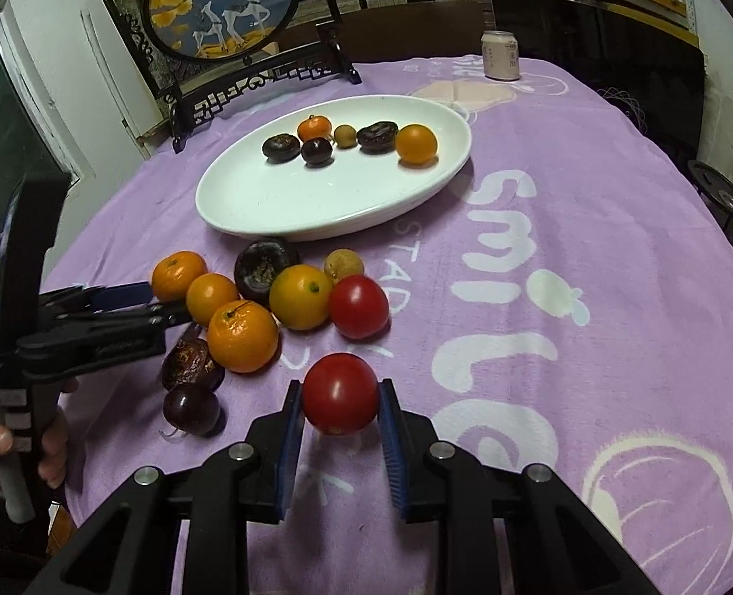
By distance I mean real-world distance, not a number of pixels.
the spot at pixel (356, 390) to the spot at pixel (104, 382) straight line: 214 mm
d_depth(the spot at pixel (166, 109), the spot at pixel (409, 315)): 1036 mm
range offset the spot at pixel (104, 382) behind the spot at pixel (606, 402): 63 mm
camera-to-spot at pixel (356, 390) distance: 104 mm
